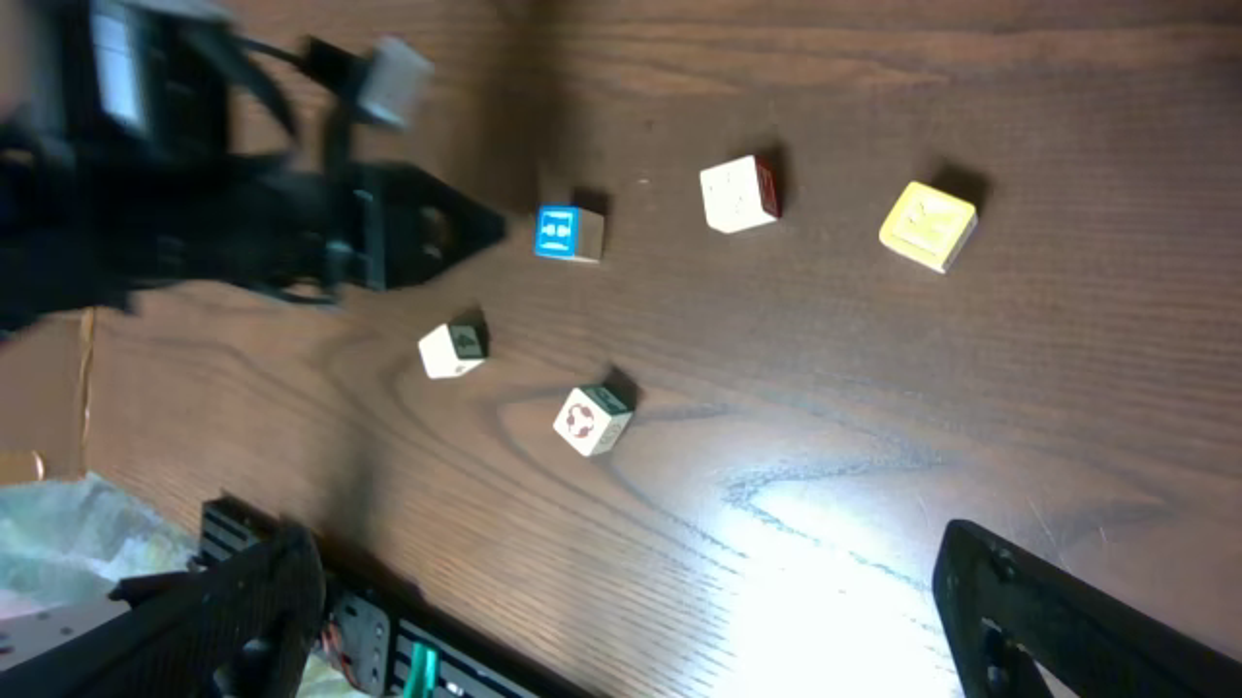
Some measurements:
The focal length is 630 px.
Looking at the picture, what's the actual width of the yellow block at (928, 223)? Roughly is fine.
3 cm.
I'd like to know the width of the white block at (592, 417). Roughly is fine.
4 cm.
Please give distance of the white block at (592, 417) from the yellow block at (928, 223). Roughly is fine.
20 cm.
From the camera's point of view, is the yellow block at (928, 223) or the white block at (592, 417) farther away?
The white block.
